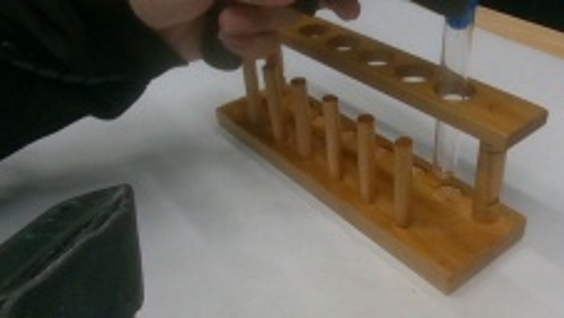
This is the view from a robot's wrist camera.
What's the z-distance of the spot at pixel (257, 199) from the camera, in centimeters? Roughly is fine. That's 36 centimeters.
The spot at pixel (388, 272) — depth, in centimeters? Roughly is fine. It's 29 centimeters away.
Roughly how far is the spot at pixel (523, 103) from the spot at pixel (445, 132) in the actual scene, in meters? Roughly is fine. Close to 0.05 meters.
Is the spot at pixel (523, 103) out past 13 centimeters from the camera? Yes.
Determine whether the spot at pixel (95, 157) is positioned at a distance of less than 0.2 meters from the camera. No.
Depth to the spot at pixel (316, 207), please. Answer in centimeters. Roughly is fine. The depth is 35 centimeters.
